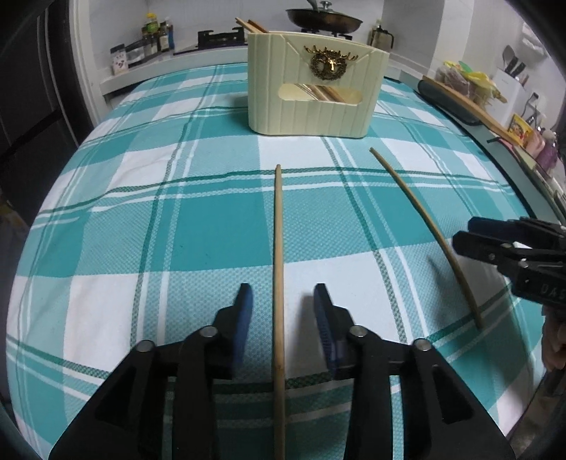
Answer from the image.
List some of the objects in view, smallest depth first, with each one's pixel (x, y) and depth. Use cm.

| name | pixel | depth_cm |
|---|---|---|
| wooden chopstick | [278, 371] | 10.7 |
| cream plastic box | [281, 64] | 17.0 |
| wooden chopstick | [320, 92] | 20.3 |

